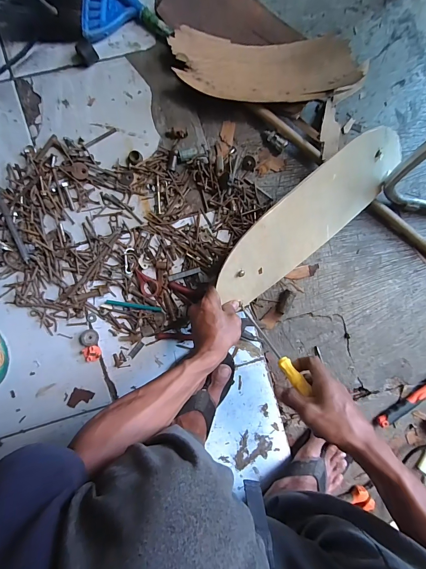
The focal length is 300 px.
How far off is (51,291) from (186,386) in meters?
0.312

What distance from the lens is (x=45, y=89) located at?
21.11 inches

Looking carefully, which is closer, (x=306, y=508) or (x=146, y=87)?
(x=306, y=508)

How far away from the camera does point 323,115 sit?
1.906 feet

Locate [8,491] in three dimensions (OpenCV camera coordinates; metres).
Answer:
(-0.150, 0.152, 0.211)

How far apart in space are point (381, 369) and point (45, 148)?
29.75 inches

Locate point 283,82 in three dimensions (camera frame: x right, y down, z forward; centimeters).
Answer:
(12.5, -35.9, 55.0)

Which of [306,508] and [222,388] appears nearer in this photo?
[306,508]

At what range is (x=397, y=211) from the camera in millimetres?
598

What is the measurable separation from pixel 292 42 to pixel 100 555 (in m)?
0.760

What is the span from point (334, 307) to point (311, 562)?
40.4 cm

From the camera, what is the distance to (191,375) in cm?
40.8

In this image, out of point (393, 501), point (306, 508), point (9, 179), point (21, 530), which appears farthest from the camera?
point (9, 179)

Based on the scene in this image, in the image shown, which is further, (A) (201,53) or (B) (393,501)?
(A) (201,53)

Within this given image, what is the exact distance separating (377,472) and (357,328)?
31.0cm

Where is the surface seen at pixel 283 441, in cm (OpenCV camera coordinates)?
(13.8, 31.0, 57.1)

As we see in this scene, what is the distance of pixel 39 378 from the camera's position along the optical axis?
531 mm

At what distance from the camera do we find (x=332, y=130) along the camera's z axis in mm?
580

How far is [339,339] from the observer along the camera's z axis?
1.947 ft

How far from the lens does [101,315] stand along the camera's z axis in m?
0.539

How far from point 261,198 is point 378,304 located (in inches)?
12.43

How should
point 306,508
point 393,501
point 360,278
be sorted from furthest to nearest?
point 360,278
point 306,508
point 393,501

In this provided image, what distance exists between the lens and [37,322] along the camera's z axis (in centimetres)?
52.9
